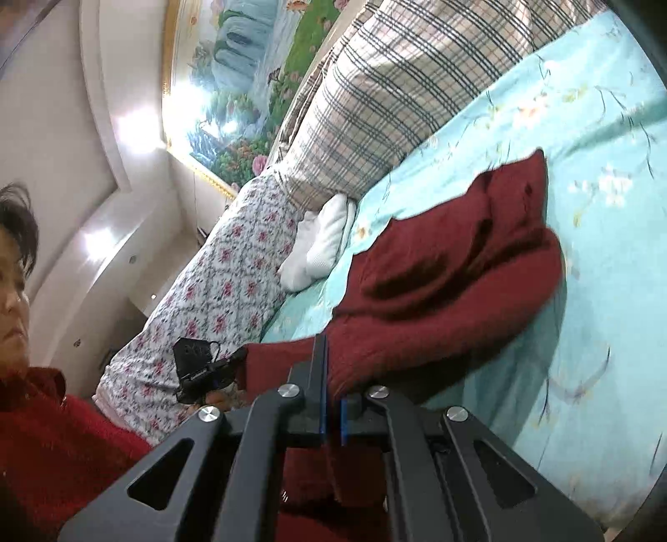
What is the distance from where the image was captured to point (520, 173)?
25.7cm

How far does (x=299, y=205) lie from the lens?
1.10 m

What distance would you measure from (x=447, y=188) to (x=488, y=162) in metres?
0.11

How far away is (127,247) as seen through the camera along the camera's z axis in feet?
7.05

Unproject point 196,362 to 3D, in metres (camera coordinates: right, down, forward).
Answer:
(-0.260, 0.169, 0.429)

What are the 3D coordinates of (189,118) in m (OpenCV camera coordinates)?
(-0.950, -1.049, 1.287)

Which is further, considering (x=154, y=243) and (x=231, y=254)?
(x=154, y=243)

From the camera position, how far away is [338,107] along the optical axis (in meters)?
0.64

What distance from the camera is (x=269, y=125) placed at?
3.599 feet

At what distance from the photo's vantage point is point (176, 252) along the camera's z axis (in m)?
3.02

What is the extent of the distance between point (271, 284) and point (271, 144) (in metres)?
0.78

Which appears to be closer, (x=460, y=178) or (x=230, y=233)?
(x=460, y=178)

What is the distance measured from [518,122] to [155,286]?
3778 millimetres

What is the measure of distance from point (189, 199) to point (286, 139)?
1.85m

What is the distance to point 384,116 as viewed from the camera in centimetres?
60.0

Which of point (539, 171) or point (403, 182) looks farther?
point (403, 182)

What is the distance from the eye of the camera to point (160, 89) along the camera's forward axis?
1.14m

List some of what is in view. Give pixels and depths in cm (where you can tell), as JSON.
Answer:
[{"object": "sheet", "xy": [584, 375]}, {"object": "floral quilt", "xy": [217, 300], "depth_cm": 77.6}, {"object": "red sweater", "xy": [50, 450]}]
